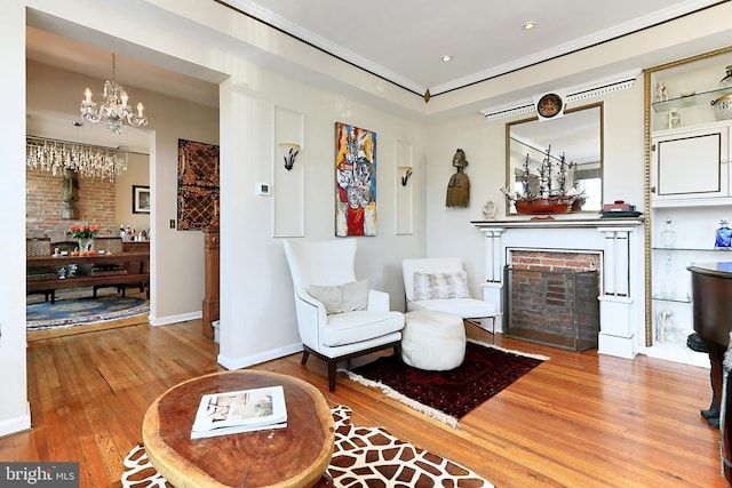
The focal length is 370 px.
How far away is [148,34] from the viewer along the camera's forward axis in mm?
2570

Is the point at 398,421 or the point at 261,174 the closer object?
the point at 398,421

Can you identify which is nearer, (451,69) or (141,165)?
(451,69)

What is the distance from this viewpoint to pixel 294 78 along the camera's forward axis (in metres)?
3.47

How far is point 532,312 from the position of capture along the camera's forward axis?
3.93m

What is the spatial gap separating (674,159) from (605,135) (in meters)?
0.64

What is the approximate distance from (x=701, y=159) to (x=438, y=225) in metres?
2.66

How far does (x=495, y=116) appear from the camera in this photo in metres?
4.35

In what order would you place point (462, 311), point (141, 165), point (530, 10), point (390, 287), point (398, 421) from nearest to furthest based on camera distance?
point (398, 421) < point (530, 10) < point (462, 311) < point (390, 287) < point (141, 165)

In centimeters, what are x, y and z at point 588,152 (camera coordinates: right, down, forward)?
(226, -93, 372)

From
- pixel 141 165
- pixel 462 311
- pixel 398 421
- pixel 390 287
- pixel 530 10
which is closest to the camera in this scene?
pixel 398 421

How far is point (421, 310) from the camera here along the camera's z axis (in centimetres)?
356

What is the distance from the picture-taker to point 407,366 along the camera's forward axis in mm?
3039

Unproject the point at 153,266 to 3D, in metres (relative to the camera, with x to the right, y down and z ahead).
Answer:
(-2.62, 0.28, 4.52)

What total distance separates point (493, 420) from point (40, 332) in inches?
190

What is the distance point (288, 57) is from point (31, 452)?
10.2 feet

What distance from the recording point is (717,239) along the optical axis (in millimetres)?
3045

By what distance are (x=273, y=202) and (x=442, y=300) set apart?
6.52 feet

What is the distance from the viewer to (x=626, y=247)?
3.38m

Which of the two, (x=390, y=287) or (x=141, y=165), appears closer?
(x=390, y=287)

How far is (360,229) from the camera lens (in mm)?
4098

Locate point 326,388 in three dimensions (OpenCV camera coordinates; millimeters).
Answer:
(-291, 1063, 2693)

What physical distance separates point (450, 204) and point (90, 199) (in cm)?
750
